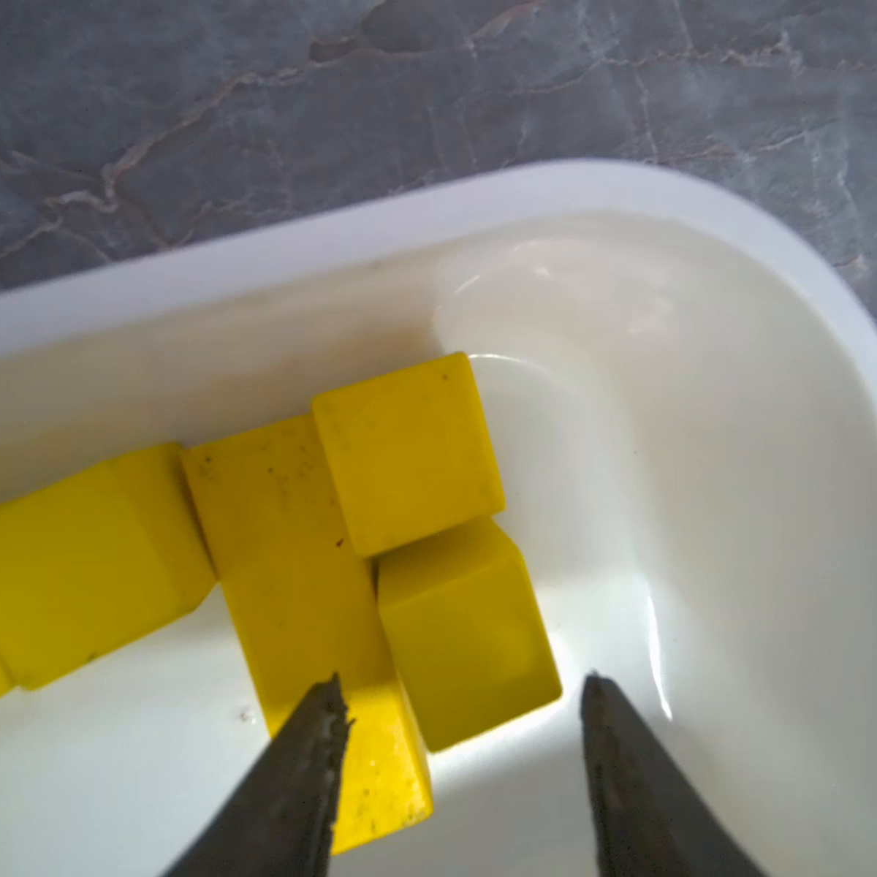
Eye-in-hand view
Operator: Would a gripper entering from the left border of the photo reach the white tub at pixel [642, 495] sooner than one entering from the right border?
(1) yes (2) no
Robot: (2) no
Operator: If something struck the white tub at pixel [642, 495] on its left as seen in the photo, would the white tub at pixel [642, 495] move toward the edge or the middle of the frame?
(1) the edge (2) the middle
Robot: (1) the edge
